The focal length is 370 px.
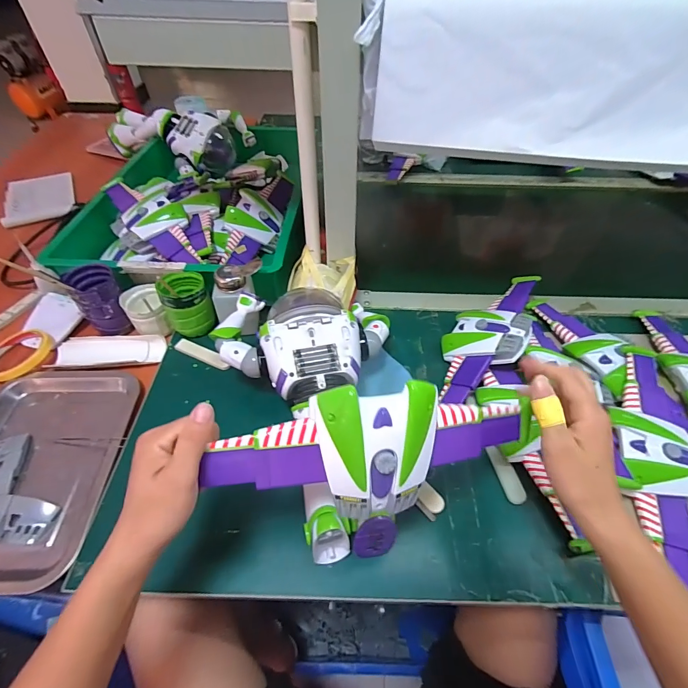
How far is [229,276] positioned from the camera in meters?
0.492

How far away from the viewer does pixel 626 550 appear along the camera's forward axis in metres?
0.255

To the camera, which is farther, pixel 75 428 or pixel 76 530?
pixel 75 428

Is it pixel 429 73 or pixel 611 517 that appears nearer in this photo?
pixel 611 517

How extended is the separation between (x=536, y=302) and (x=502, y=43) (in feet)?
1.251

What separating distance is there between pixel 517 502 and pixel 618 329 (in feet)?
1.195

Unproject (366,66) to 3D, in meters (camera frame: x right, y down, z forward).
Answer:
(0.023, -0.279, 0.368)

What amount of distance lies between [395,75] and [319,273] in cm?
23.8

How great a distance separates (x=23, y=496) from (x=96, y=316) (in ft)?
0.772

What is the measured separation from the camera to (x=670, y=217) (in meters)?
1.030

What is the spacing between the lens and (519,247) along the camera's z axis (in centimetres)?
147.6

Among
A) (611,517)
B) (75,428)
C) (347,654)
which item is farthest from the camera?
(347,654)

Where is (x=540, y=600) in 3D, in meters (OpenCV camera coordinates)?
(0.189, 0.247, 0.352)

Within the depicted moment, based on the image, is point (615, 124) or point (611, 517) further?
point (615, 124)

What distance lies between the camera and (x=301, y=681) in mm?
825

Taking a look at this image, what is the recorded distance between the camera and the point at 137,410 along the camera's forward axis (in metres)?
0.468

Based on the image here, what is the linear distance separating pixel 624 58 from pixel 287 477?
0.509 m

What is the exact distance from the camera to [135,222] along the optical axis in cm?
59.0

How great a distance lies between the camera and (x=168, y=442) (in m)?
0.254

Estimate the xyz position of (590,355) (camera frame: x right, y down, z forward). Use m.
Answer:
(0.340, 0.015, 0.505)

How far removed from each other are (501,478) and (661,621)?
0.185 meters

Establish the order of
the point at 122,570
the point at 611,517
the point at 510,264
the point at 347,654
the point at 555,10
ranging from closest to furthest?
the point at 122,570
the point at 611,517
the point at 555,10
the point at 347,654
the point at 510,264

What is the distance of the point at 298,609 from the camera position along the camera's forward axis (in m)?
0.867
